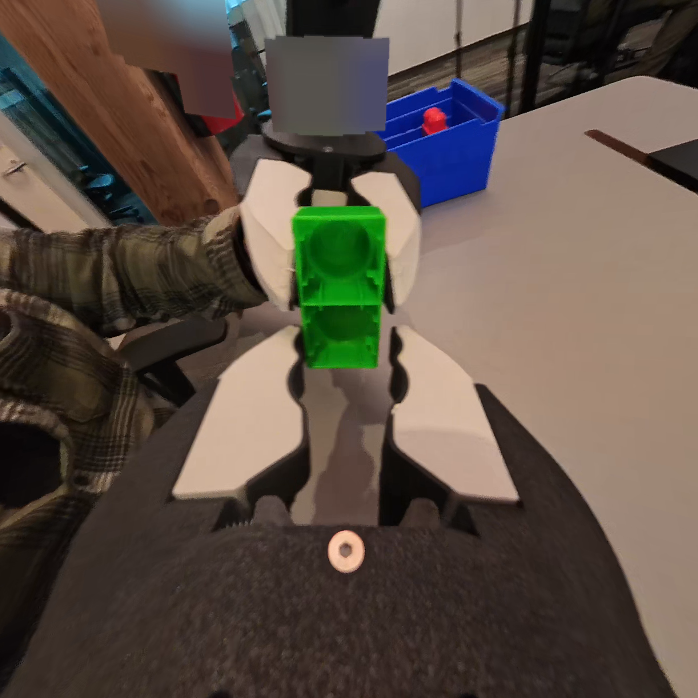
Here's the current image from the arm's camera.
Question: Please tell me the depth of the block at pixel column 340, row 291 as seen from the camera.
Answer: 11.2 cm

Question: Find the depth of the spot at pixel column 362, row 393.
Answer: 30.0 cm

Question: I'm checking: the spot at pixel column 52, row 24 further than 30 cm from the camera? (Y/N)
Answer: Y

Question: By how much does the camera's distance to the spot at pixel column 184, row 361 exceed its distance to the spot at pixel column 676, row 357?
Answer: 135.1 cm

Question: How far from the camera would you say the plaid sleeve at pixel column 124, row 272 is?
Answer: 33.7 cm

